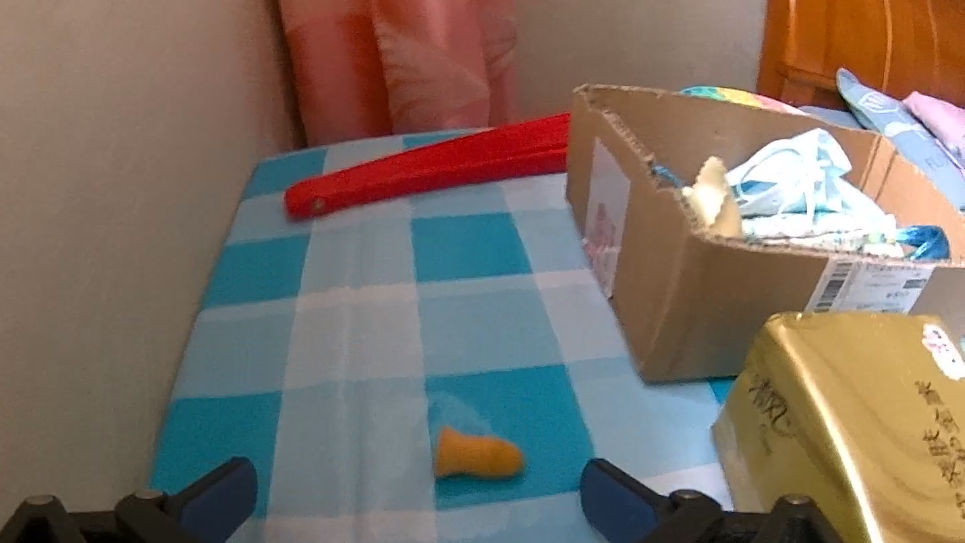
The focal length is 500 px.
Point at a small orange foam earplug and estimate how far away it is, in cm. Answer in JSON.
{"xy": [460, 455], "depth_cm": 15.2}
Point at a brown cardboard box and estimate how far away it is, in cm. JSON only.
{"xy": [693, 296], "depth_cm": 13.9}
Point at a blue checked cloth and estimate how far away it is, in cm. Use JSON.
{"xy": [351, 333], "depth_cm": 21.0}
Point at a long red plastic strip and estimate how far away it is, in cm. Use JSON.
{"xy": [528, 147], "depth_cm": 29.1}
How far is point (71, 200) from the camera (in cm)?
13.4
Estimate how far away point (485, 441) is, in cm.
15.5
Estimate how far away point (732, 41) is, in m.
0.814
